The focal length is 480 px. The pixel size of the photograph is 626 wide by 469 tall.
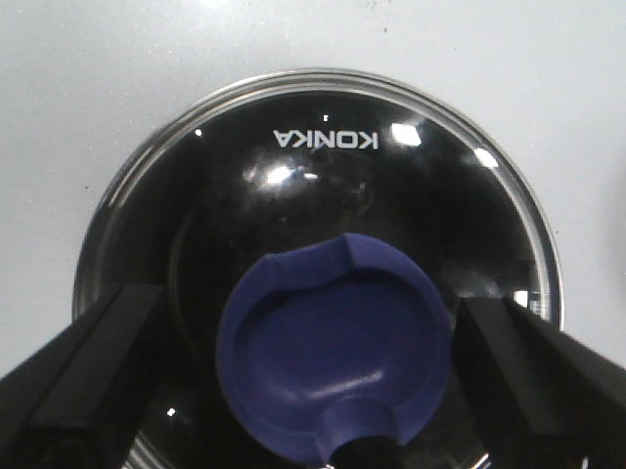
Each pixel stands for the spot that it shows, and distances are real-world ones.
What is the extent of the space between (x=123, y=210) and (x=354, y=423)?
10.5 centimetres

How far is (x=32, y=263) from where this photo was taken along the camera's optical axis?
253 millimetres

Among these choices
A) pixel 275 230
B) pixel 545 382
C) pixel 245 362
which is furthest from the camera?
pixel 275 230

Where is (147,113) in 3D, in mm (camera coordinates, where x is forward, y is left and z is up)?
(254, 88, 52)

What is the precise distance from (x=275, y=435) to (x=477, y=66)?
21.8 cm

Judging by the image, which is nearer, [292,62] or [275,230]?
[275,230]

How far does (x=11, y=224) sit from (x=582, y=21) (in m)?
0.33

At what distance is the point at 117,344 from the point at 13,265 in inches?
8.25

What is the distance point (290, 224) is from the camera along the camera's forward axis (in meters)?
0.16

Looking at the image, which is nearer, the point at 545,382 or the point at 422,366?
the point at 545,382

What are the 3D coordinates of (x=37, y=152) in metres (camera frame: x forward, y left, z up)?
(0.252, 0.144, 0.031)

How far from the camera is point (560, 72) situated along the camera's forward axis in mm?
264

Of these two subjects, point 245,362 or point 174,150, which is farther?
point 174,150

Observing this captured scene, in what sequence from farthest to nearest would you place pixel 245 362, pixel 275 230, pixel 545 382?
pixel 275 230 → pixel 245 362 → pixel 545 382

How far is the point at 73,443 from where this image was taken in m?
0.07

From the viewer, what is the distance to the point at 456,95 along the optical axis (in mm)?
261

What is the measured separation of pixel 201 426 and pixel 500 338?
121 mm

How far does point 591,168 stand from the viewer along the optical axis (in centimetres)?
26.5

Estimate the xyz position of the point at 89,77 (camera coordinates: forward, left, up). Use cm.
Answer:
(25.3, 11.7, 7.1)

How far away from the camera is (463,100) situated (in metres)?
0.26

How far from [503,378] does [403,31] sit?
22.0 cm

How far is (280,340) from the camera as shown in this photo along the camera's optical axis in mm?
126

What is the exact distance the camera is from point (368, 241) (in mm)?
126
